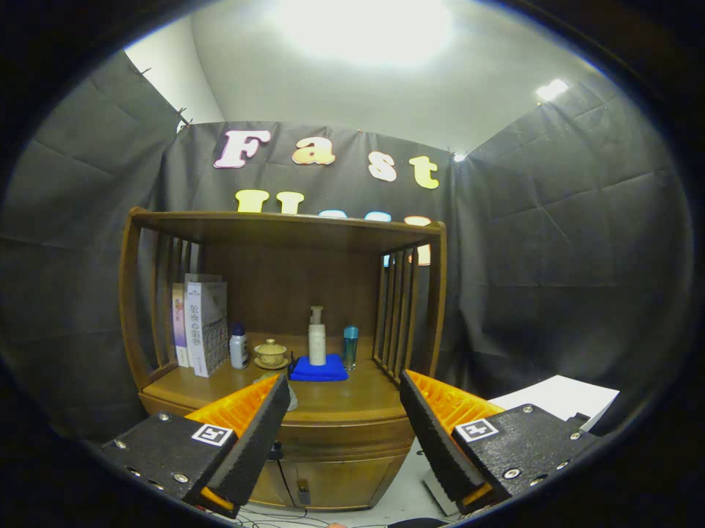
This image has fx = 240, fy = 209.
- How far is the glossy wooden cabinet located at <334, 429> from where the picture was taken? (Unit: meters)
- About 0.31 meters
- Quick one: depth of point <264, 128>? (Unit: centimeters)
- About 114 centimeters
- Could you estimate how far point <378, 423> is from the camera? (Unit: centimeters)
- About 32 centimeters
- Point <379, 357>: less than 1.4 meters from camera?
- Yes
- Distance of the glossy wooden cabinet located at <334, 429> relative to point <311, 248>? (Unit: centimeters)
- About 50 centimeters
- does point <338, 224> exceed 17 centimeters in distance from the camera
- Yes
